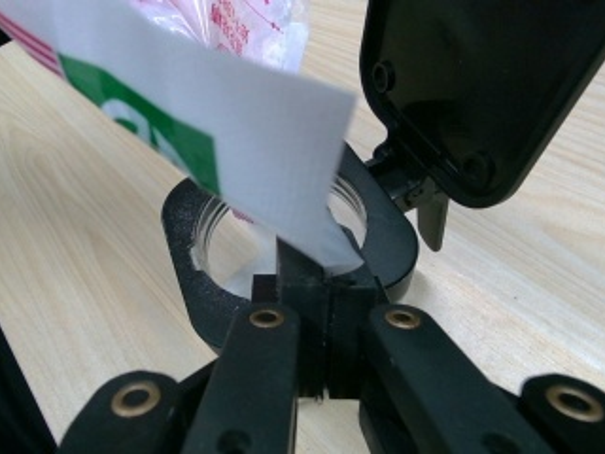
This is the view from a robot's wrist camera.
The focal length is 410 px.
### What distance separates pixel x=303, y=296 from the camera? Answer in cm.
Somewhere near 8.0 centimetres.

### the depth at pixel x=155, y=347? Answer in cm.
Approximately 20.3 centimetres.

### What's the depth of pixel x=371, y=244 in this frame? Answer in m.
0.120 metres, roughly.

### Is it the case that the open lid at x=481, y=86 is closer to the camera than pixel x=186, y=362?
yep

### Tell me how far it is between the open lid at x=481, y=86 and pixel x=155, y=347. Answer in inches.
roughly 7.1 inches

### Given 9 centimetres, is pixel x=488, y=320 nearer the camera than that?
nope

